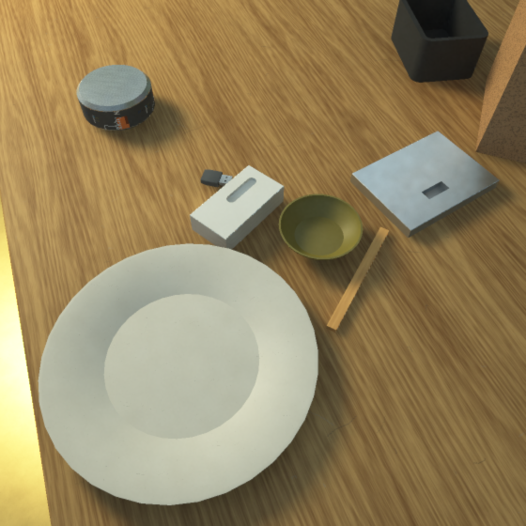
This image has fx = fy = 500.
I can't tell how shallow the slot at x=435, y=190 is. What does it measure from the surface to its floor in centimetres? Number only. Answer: 0.7
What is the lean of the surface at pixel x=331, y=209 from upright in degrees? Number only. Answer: 46
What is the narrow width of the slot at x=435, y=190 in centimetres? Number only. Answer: 1.2
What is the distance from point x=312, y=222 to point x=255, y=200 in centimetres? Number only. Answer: 6.0
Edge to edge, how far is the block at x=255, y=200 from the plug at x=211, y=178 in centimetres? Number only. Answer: 0.9
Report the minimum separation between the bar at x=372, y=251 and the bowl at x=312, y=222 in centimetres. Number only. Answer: 1.6
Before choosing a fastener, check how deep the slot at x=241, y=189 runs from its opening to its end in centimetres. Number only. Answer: 0.4
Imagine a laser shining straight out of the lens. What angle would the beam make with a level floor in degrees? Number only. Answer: 55
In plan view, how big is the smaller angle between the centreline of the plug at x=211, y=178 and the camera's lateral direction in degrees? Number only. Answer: 14
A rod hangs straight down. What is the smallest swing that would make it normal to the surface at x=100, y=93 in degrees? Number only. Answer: 0
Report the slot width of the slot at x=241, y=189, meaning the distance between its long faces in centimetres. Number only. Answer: 1.0
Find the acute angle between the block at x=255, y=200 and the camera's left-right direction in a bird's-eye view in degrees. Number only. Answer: 50
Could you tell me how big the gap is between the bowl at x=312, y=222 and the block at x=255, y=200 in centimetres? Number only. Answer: 1.7
